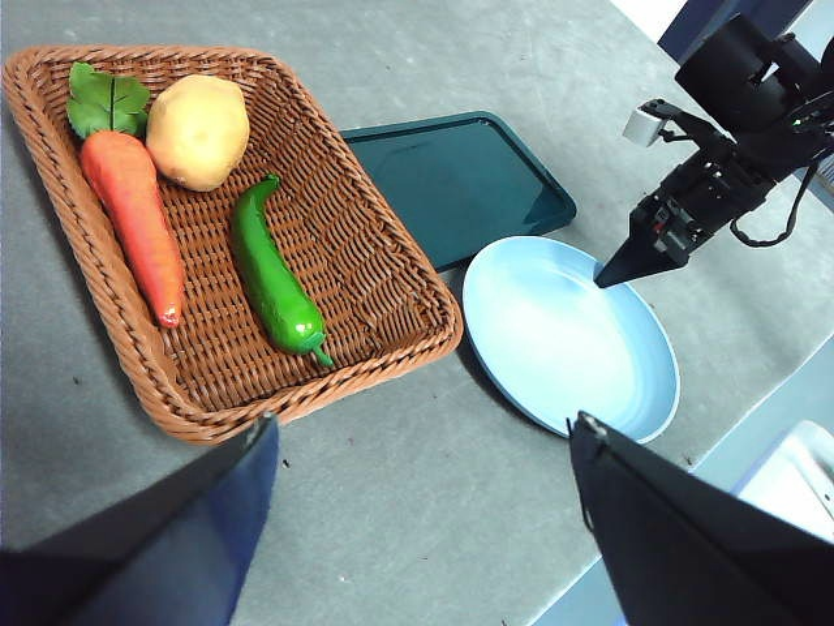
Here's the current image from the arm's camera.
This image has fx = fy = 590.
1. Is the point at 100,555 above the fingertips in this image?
no
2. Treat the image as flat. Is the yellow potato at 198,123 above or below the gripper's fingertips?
above
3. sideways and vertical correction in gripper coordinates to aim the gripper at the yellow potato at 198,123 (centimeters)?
14.7 centimeters to the left; 5.3 centimeters up
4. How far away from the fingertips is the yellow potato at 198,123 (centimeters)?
32.6 centimeters
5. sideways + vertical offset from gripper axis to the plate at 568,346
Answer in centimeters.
11.9 centimeters to the right; 12.7 centimeters down
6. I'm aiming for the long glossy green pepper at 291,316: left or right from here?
left
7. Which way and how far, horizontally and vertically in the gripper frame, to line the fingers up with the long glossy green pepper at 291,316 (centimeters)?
8.1 centimeters to the left; 5.4 centimeters down
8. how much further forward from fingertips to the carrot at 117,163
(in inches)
10.1 inches
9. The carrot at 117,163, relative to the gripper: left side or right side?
left
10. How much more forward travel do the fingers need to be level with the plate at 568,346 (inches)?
13.4 inches
